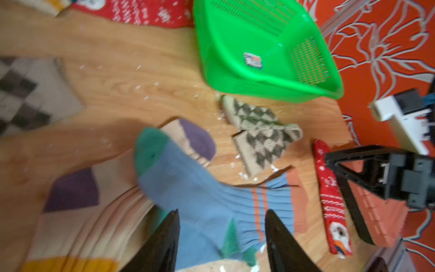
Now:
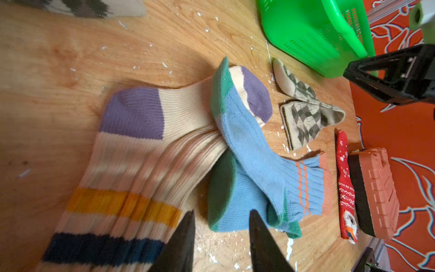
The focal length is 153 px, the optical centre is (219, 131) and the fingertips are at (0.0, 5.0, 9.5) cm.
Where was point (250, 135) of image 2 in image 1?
[187, 179]
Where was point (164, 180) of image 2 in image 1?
[99, 239]
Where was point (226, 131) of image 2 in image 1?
[148, 188]
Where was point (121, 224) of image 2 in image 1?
out of view
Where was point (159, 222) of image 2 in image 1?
out of view
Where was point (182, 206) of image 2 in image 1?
[119, 257]
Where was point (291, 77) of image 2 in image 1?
[245, 106]
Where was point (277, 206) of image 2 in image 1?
[216, 241]
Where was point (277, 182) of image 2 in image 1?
[218, 217]
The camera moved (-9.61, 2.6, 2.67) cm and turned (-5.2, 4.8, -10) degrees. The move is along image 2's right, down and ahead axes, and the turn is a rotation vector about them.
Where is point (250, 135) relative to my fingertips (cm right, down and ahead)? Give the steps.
Match in image 1: (187, 179)
Lens distortion: small
Corrected for the turn = (187, 179) rotated by (5.2, -4.8, 10) degrees = (168, 158)
Disparity in x = 168 − 250 = -82 px
Pixels from centre = 168 − 219 = -51 px
Depth = (focal length × move right − pixels from centre × move ahead) / disparity = (153 × (-9.61) − (-51) × 2.67) / (-82) = (-1470.33 − (-136.17)) / (-82) = -1334.16 / (-82) = 16.3 cm
Right of the camera = (x − centre x) × depth / focal length = (250 − 219) × 16.3 / 153 = 3.3 cm
Down from the camera = (y − centre y) × depth / focal length = (135 − 131) × 16.3 / 153 = 0.4 cm
From the fingertips = (right, down, depth) − fingertips = (3.3, 0.4, 16.3) − (0.0, 5.0, 9.5) = (3.3, -4.6, 6.8) cm
Between the fingers? no
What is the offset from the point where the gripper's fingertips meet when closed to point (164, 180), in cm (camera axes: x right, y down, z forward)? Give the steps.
Match in image 1: (99, 239)
Lens distortion: small
Corrected for the turn = (99, 239) rotated by (5.2, -4.8, 10) degrees = (67, 203)
Disparity in x = 67 − 164 = -97 px
Pixels from centre = 67 − 219 = -152 px
Depth = (focal length × move right − pixels from centre × move ahead) / disparity = (153 × (-9.61) − (-152) × 2.67) / (-97) = (-1470.33 − (-405.84)) / (-97) = -1064.49 / (-97) = 11.0 cm
Right of the camera ≈ -4.0 cm
Down from the camera ≈ 3.3 cm
From the fingertips = (right, down, depth) − fingertips = (-4.0, 3.3, 11.0) − (0.0, 5.0, 9.5) = (-4.0, -1.7, 1.5) cm
Between the fingers? no
